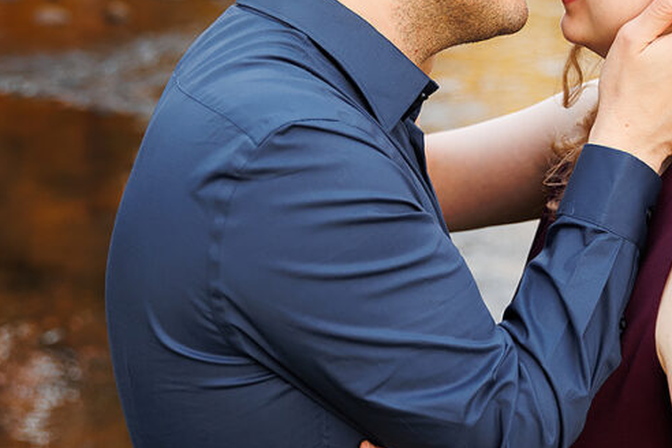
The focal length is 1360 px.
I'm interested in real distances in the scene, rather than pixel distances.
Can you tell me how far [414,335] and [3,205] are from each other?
21.2ft

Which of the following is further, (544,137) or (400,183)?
(544,137)

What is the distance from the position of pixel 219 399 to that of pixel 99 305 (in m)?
4.80

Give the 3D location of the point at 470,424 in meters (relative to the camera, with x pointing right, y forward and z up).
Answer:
(0.16, 1.57, -0.23)

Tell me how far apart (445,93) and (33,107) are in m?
2.91

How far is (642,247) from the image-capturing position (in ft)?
5.84

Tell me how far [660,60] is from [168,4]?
11.2 m

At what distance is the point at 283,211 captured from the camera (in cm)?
155

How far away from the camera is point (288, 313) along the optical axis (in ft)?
5.10

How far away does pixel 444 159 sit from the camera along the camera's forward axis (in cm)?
242

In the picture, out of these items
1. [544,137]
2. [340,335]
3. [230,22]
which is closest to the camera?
[340,335]

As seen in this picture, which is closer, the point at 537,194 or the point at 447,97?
the point at 537,194

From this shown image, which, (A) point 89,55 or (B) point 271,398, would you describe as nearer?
(B) point 271,398

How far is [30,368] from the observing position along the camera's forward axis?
19.1ft

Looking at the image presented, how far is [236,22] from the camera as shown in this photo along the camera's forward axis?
184 cm

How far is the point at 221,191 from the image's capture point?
5.15ft

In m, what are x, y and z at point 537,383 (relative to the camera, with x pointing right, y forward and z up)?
(0.24, 1.61, -0.19)

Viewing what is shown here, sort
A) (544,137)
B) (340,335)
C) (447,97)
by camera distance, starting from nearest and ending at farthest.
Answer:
(340,335) < (544,137) < (447,97)

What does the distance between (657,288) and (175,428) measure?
0.63 m

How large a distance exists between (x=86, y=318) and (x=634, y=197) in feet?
15.7

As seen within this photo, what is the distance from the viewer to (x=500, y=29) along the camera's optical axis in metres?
2.08

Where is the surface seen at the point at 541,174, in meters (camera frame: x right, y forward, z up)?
(0.36, 2.37, 0.09)

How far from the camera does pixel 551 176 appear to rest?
7.27ft
